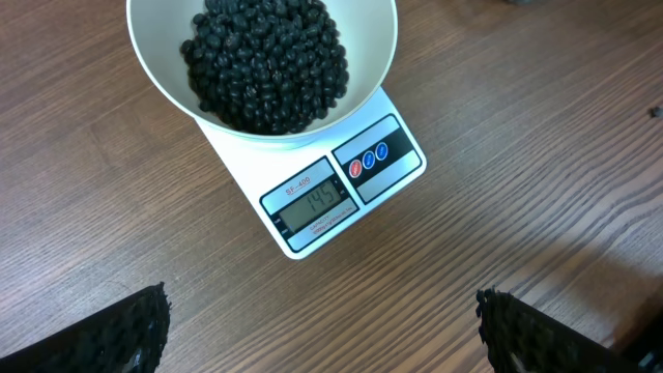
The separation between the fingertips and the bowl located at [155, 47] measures 0.210m.
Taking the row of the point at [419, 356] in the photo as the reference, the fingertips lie above it.
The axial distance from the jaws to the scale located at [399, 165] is 0.208m.
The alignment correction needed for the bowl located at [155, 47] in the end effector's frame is 0.115m left and 0.059m up.
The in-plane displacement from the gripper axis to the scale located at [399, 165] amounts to 0.060m right and 0.042m down.
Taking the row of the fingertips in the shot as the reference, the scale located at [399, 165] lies above it.
